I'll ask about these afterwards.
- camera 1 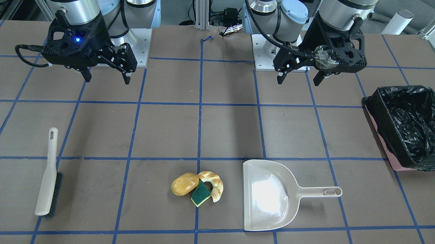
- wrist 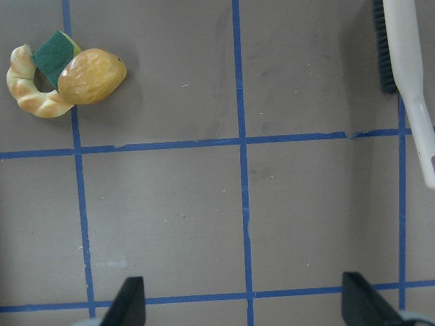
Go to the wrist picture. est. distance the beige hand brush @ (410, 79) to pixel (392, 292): 13 inches
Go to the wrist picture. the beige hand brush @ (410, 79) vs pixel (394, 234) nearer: the beige hand brush @ (410, 79)
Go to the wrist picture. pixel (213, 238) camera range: 19 inches
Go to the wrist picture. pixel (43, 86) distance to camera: 19 inches
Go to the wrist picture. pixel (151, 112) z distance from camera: 19 inches
